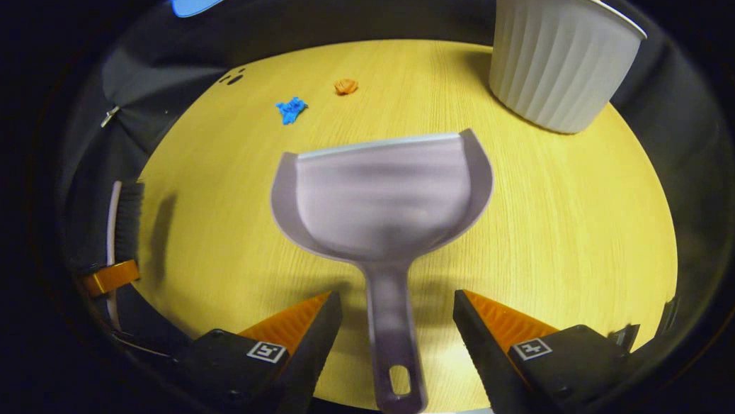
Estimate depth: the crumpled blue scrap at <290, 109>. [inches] 11.5 in.
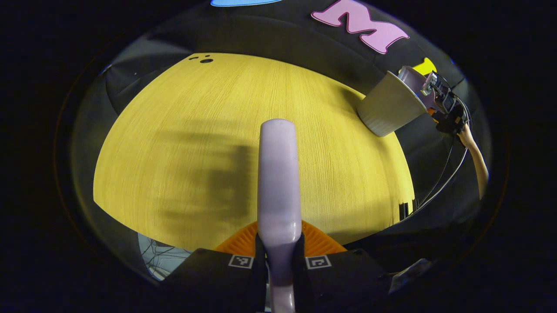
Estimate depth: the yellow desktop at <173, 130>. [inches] 7.5 in.
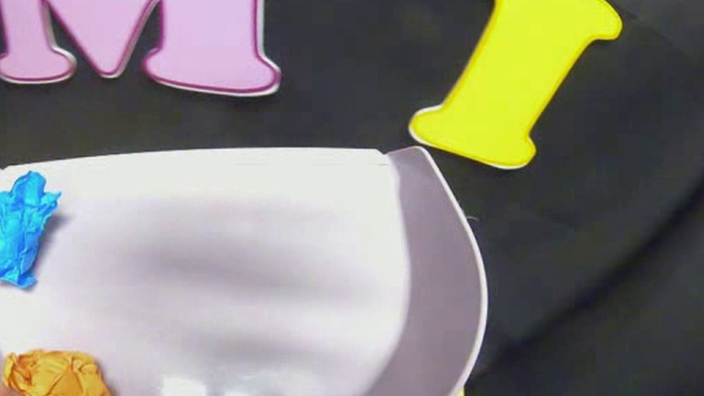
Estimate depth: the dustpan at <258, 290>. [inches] 6.1 in.
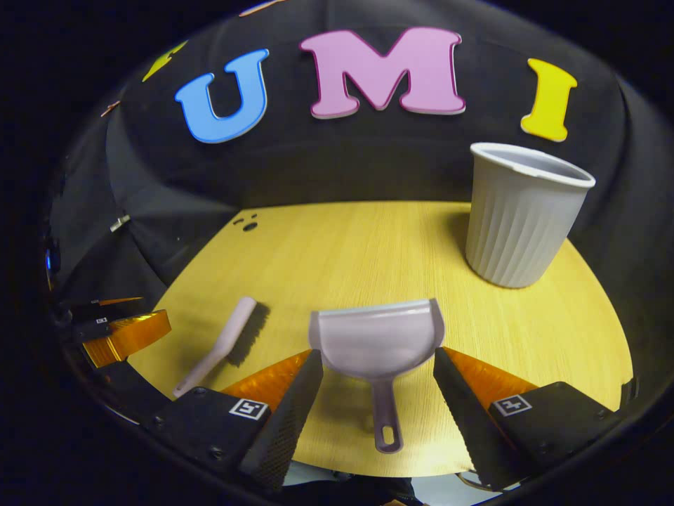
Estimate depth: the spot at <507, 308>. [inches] 11.4 in.
